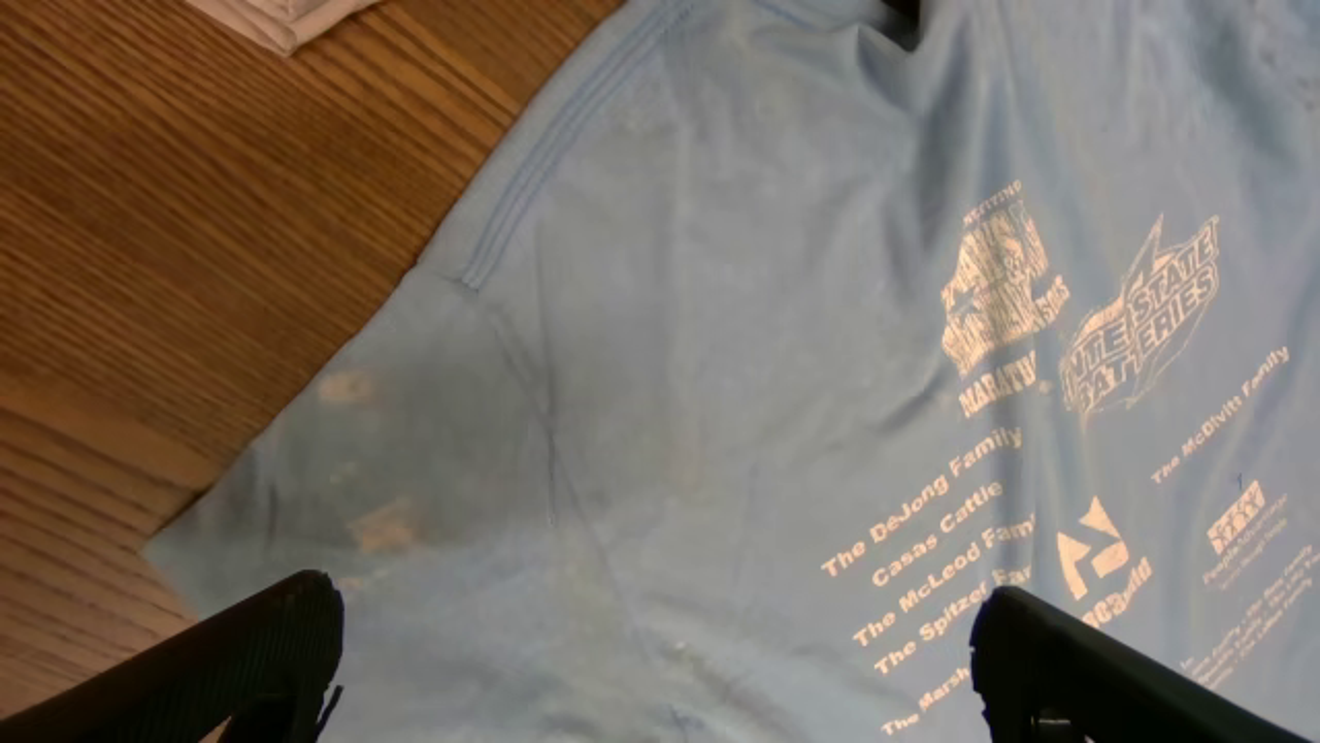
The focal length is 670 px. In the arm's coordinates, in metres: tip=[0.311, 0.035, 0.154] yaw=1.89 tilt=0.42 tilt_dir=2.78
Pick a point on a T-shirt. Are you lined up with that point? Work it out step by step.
T-shirt: at (832, 353)
Going straight down, the gripper lands at: (541, 408)
Offset right in the picture ≈ 0.116 m
Offset up in the picture ≈ 0.017 m
Picture right, in the arm's axes = (cos(yaw), sin(yaw)) = (cos(1.89), sin(1.89)) = (-0.314, 0.949)
Picture up, in the arm's axes = (-sin(yaw), cos(yaw)) = (-0.949, -0.314)
Move = offset right × picture right + offset up × picture up = 0.116 × (-0.314, 0.949) + 0.017 × (-0.949, -0.314) = (-0.053, 0.105) m
Goal = tip + move = (0.311, 0.035) + (-0.053, 0.105) = (0.258, 0.140) m
Distance to move = √((-0.053)² + 0.105²) = 0.118 m
Lined up (within 0.02 m)? 0.118 ≥ 0.02, so no
